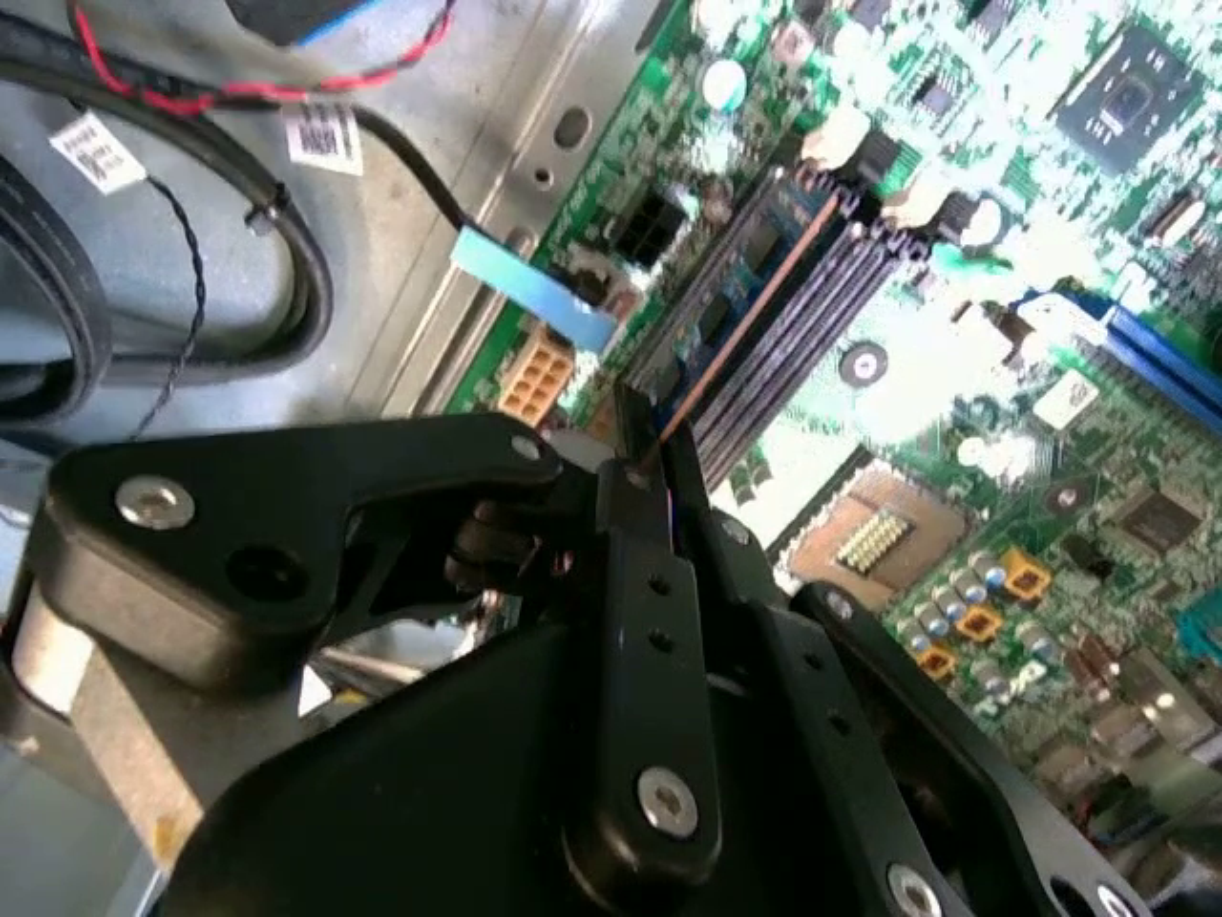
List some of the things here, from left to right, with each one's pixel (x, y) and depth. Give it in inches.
1. black cable: [37, 237]; 5.3 in
2. black cable: [308, 316]; 7.0 in
3. black cable: [369, 119]; 5.9 in
4. black RAM slot: [768, 373]; 6.9 in
5. green motherboard: [1037, 518]; 8.2 in
6. blue expansion slot: [1131, 342]; 6.8 in

